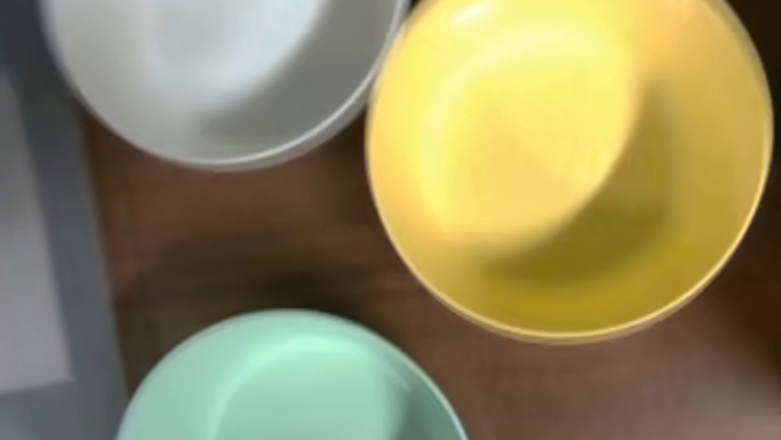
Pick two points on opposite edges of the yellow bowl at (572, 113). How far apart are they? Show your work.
True size ≈ 12.0 cm
Edge pixels: (392, 49), (745, 226)
Size in the image = √((745 − 392)² + (226 − 49)²) = 395 px
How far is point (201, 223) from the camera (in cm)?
27.0
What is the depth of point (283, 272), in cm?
26.7
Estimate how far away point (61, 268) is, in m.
0.274
